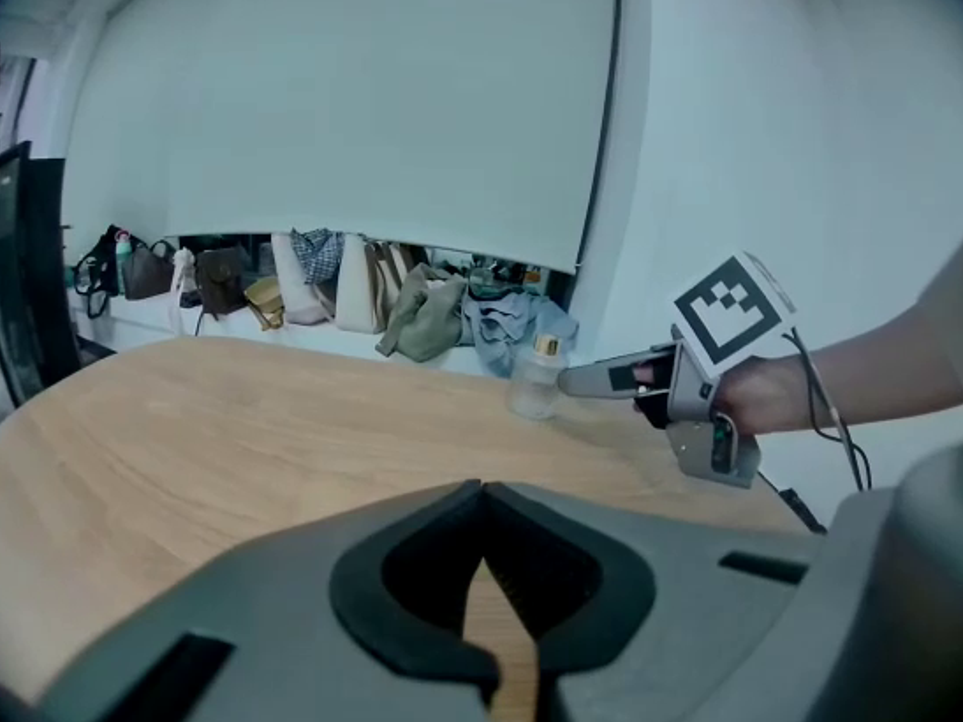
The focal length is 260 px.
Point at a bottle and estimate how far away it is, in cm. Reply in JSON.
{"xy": [532, 391], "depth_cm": 31.7}
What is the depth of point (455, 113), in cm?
63.1
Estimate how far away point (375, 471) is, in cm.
21.3
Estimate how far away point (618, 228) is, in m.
0.63
